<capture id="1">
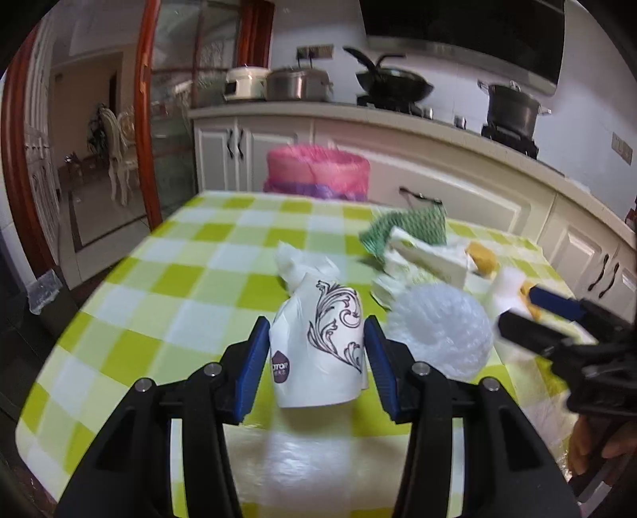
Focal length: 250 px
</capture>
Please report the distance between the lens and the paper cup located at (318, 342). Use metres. Approx. 0.096 meters
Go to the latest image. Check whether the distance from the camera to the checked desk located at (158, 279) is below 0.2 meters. No
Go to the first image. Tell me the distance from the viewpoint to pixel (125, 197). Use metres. Approx. 1.827 meters
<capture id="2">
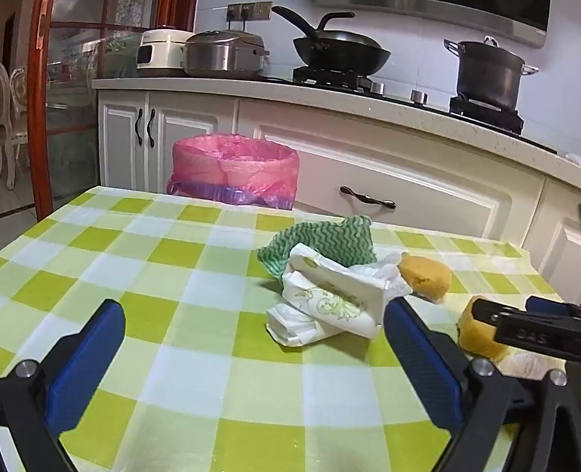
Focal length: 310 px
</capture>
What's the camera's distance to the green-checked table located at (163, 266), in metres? Approx. 0.319 meters
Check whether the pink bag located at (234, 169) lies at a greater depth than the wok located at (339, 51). No
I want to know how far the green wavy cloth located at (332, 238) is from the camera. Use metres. Approx. 0.302 meters
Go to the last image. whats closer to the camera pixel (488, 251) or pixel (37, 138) Pixel (488, 251)
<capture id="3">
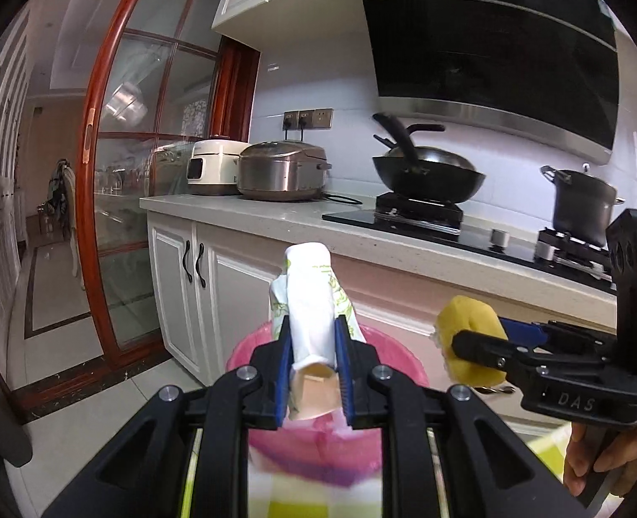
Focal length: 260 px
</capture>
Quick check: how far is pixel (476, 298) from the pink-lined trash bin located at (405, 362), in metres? Approx. 0.149 meters
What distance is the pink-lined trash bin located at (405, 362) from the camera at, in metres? Approx. 0.310 meters
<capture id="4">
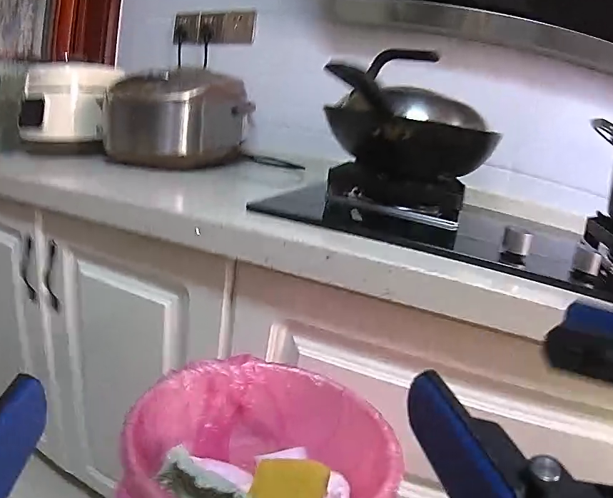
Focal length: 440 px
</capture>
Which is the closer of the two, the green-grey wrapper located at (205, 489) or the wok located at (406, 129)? The green-grey wrapper
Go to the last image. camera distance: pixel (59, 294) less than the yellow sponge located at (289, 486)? No
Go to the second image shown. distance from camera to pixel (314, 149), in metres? Approx. 0.692 meters
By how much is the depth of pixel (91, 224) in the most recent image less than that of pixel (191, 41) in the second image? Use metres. 0.371 meters
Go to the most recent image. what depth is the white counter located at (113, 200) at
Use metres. Approx. 0.545 meters
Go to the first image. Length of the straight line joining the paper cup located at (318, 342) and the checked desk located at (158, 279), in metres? Approx. 0.246 meters
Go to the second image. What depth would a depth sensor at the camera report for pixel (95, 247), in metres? Approx. 0.322 meters
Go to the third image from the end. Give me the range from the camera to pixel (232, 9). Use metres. Approx. 1.205 meters
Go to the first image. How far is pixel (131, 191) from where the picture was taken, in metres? Approx. 1.864 meters
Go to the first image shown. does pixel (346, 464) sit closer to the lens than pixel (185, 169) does Yes
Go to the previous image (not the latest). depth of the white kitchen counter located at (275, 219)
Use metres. Approx. 0.470 meters
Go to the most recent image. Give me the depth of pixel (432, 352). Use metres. Approx. 0.462 meters
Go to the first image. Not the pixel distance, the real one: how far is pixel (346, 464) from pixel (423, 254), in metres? Approx. 0.198 meters
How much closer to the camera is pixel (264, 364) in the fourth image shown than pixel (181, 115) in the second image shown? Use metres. 0.388 meters
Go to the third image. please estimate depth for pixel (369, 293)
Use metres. Approx. 0.431 meters
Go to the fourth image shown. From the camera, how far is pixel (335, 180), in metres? Approx. 0.668 meters
